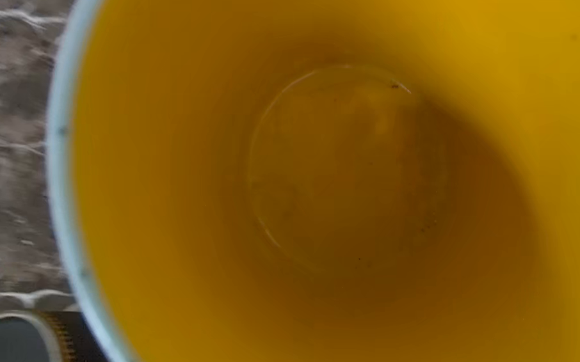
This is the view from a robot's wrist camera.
**Question:** distance camera the spot at (50, 48)
I need it in m. Roughly is fine.
**Answer:** roughly 0.61 m

**Question:** How far does the spot at (67, 352) sit from the spot at (50, 48)? I need it in m. Roughly is fine.
**Answer:** roughly 0.42 m

**Question:** With the spot at (67, 352) as zero, what's the depth of the spot at (38, 196)? I need it in m. Roughly is fine.
**Answer:** roughly 0.21 m

**Question:** What is the depth value of the spot at (46, 228)? I need it in m. Roughly is fine.
**Answer:** roughly 0.51 m

**Question:** Tell me the distance from the viewpoint to the spot at (65, 231). I need it in m. Roughly is fine.
**Answer:** roughly 0.06 m

